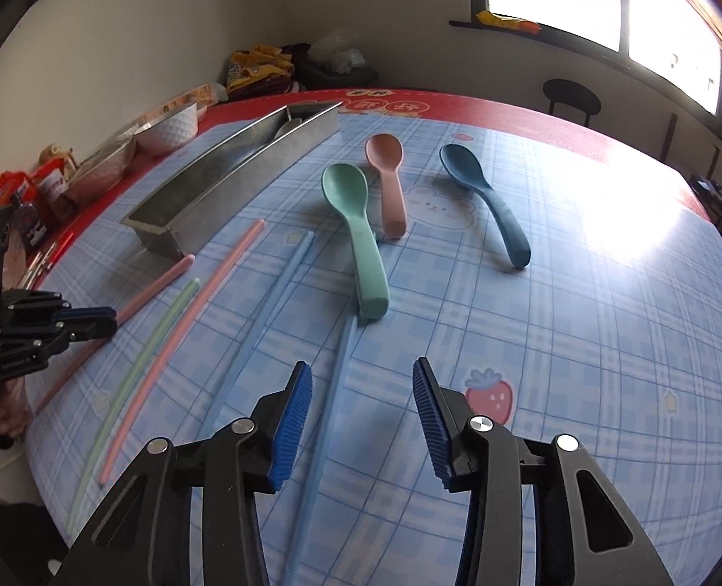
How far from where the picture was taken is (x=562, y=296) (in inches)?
6.06

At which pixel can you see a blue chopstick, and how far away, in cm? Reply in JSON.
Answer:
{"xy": [327, 412], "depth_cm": 12.5}

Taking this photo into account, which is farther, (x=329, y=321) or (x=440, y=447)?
(x=329, y=321)

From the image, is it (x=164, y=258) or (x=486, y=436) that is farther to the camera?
(x=164, y=258)

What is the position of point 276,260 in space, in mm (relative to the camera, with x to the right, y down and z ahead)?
(-58, -22, 196)

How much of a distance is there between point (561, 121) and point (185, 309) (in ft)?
2.061

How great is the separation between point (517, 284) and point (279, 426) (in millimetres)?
154

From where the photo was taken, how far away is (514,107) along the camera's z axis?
0.423m

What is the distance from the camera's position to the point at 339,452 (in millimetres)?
115

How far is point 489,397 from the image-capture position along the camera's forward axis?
123mm

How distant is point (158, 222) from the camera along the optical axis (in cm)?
24.2

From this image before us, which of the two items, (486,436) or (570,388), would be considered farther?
(570,388)

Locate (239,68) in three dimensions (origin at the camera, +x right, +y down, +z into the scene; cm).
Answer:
(-45.0, -84.4, 79.3)

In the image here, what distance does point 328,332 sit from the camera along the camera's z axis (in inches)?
6.11

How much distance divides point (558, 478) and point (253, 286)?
186 millimetres

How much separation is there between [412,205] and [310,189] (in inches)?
3.73

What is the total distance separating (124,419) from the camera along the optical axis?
0.123m

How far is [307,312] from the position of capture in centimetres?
16.5
